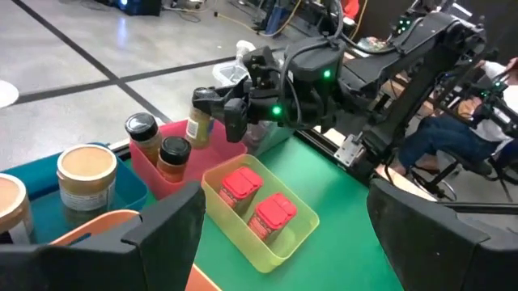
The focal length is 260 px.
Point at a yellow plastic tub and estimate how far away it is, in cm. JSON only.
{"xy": [265, 257], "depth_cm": 38.8}
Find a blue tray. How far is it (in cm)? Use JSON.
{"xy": [35, 173], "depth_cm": 34.3}
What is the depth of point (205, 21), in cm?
382.4
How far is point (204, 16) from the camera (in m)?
3.96
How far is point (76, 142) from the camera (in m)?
1.46
